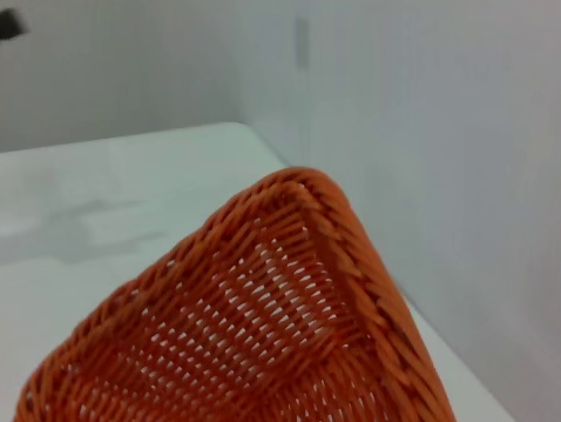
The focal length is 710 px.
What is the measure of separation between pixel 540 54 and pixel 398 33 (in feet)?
0.462

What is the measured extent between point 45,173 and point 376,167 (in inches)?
14.14

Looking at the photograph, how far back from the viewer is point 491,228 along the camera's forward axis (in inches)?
16.86

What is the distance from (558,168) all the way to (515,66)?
0.195 feet

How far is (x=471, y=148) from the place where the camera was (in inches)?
16.95

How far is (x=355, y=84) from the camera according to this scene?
1.845 ft

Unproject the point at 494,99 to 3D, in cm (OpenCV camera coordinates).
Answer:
(12.0, -6.3, 40.1)

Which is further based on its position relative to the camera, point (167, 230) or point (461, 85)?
point (167, 230)

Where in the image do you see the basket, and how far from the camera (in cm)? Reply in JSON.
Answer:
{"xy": [254, 397], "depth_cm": 40.5}

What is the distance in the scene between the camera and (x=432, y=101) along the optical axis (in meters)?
0.462

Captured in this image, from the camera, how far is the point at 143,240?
0.617 meters

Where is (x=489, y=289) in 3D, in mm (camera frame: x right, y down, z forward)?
(130, 49, 443)

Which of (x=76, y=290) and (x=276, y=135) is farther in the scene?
(x=276, y=135)

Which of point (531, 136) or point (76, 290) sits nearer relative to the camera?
point (531, 136)

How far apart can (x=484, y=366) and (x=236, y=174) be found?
35.1cm

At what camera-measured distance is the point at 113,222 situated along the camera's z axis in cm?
64.3

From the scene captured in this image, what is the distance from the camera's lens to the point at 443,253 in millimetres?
488

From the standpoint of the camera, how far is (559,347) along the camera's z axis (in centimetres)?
39.0
